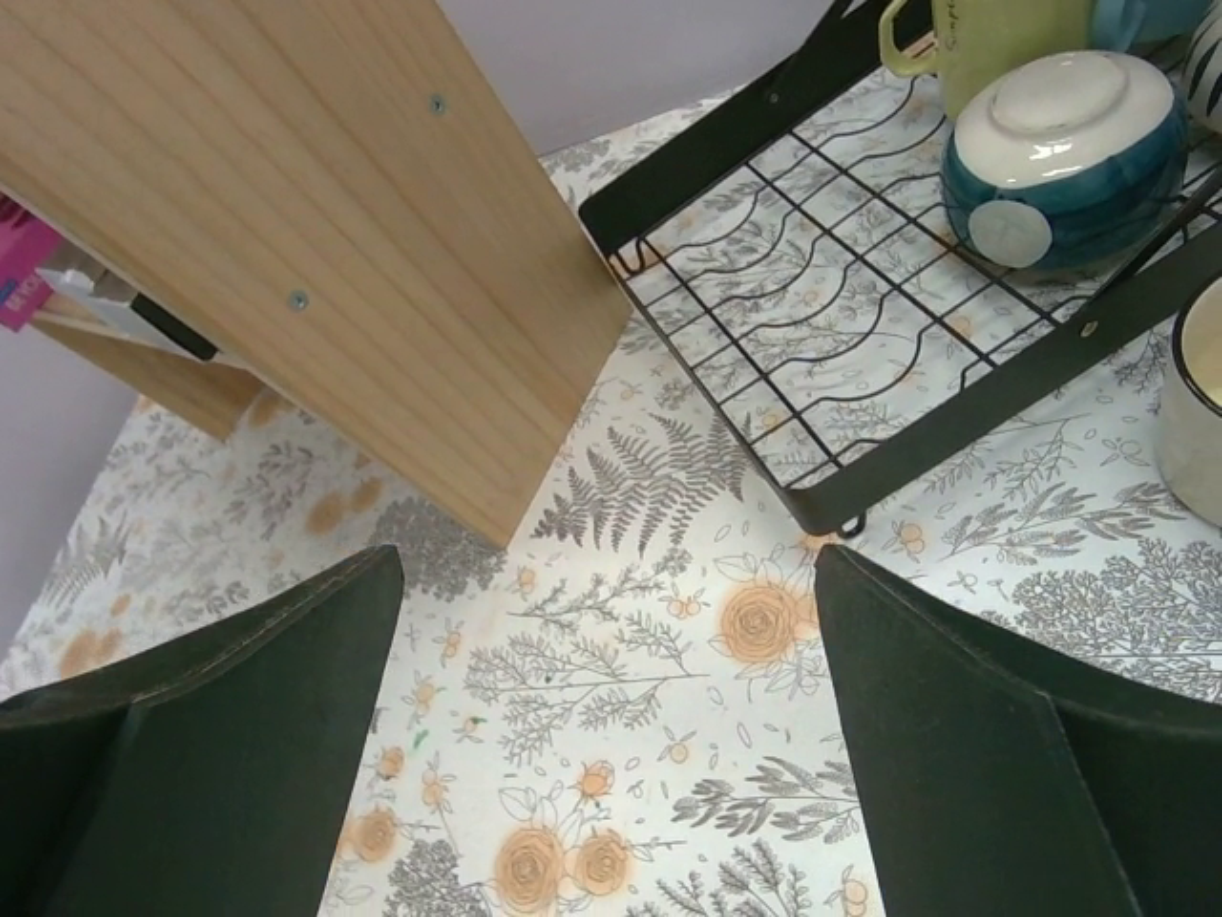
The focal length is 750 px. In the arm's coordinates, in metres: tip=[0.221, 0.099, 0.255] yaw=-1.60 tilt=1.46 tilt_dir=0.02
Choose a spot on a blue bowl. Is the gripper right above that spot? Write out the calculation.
Blue bowl: at (1093, 180)
Where the gripper would land: (853, 780)
Gap right in the picture ~ 0.166 m
Gap up in the picture ~ 0.236 m
Picture right, in the arm's axes = (cos(yaw), sin(yaw)) = (cos(-1.60), sin(-1.60)) = (-0.029, -1.000)
Picture up, in the arm's axes = (-sin(yaw), cos(yaw)) = (1.000, -0.029)
Move = gap right * picture right + gap up * picture up = 0.166 * (-0.029, -1.000) + 0.236 * (1.000, -0.029) = (0.231, -0.173) m
New position = tip + move = (0.221, 0.099) + (0.231, -0.173) = (0.452, -0.074) m
Distance to move = sqrt(0.231**2 + (-0.173)**2) = 0.289 m
Lined up (within 0.02 m)? 0.289 >= 0.02, so no
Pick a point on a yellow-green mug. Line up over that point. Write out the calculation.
Yellow-green mug: at (986, 37)
Where the gripper would land: (853, 780)
Gap right in the picture ~ 0.150 m
Gap up in the picture ~ 0.352 m
Picture right, in the arm's axes = (cos(yaw), sin(yaw)) = (cos(-1.60), sin(-1.60)) = (-0.029, -1.000)
Picture up, in the arm's axes = (-sin(yaw), cos(yaw)) = (1.000, -0.029)
Move = gap right * picture right + gap up * picture up = 0.150 * (-0.029, -1.000) + 0.352 * (1.000, -0.029) = (0.348, -0.160) m
New position = tip + move = (0.221, 0.099) + (0.348, -0.160) = (0.569, -0.061) m
Distance to move = sqrt(0.348**2 + (-0.160)**2) = 0.383 m
Already lined up (within 0.02 m)? 0.383 >= 0.02, so no
